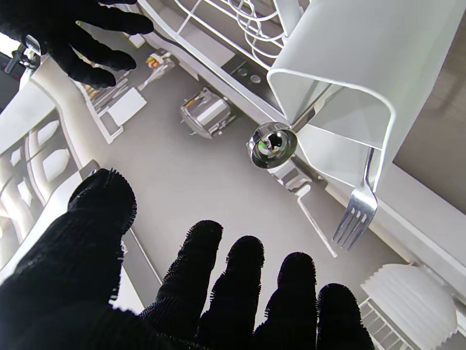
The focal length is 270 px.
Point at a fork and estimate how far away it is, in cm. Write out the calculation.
Location: (361, 207)
Edge pixels: (351, 195), (377, 206)
Apparent size = sqrt((377 - 351)^2 + (206 - 195)^2) = 28 px
Physical size: about 2.2 cm
Distance from the camera = focal length * physical size / apparent size = 270 * 2.2 / 28 = 21.2 cm
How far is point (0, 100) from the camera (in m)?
3.850
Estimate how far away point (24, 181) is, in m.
0.775
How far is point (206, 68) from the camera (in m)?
0.678
